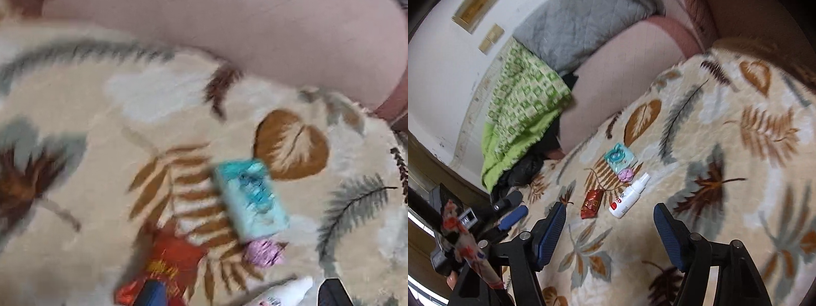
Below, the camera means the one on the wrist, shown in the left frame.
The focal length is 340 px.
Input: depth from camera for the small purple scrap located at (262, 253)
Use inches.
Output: 11.8 in
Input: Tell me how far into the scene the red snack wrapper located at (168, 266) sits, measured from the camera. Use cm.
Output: 22.9 cm
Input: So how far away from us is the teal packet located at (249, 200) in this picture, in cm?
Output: 31.3 cm
